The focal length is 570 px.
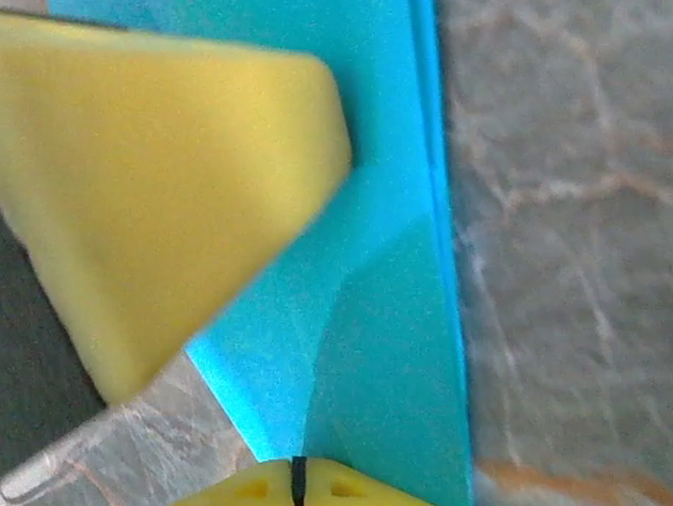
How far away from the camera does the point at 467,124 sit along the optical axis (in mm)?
62

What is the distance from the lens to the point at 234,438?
0.354ft

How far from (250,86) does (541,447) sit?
5.0cm

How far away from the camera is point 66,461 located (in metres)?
0.188

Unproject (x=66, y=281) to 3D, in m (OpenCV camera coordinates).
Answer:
(-0.023, 0.002, 0.048)

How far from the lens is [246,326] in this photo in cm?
9.3

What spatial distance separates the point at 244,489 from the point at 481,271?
0.045 meters

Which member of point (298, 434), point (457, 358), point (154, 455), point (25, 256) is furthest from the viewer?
point (154, 455)

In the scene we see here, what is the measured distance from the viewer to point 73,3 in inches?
4.24

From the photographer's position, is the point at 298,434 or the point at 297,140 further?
the point at 298,434

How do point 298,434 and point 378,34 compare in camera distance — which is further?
point 298,434

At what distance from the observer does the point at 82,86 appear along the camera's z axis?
46mm

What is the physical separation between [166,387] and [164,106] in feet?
0.285

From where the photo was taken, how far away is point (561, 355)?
60 millimetres

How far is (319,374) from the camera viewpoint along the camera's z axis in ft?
0.275

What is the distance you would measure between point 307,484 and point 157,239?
0.045 meters

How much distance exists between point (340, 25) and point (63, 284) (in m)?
0.042

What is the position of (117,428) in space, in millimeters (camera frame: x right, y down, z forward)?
(-59, 47, 149)

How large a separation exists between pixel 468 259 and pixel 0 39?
49 mm

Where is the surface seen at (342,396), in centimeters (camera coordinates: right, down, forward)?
(0.1, 2.1, 8.2)

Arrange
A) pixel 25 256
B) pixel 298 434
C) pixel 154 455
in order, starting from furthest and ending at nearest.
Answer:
pixel 154 455, pixel 298 434, pixel 25 256

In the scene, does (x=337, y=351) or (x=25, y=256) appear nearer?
(x=25, y=256)

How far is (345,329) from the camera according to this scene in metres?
0.078
